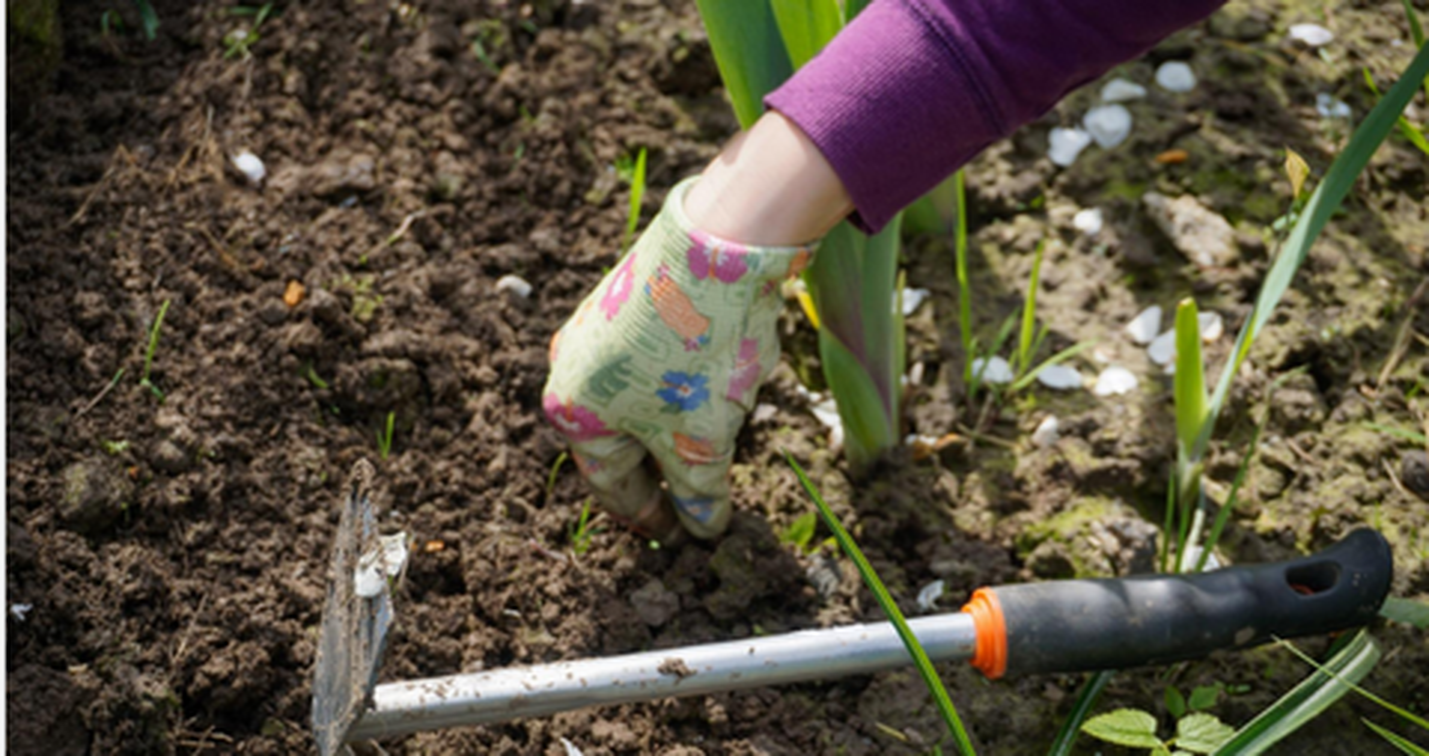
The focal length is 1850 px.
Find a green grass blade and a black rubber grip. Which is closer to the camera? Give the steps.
Green grass blade: pixel (963, 281), depth ≈ 67.6 cm
Black rubber grip: pixel (1192, 611), depth ≈ 60.2 cm
Comparison: 60.2 < 67.6
Answer: black rubber grip
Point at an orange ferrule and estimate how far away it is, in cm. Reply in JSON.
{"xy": [989, 632], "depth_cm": 59.6}
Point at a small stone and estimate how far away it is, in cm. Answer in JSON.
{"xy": [1192, 230], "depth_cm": 75.5}
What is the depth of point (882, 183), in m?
0.59
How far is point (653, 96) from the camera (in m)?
0.80
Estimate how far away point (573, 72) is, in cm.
79.4
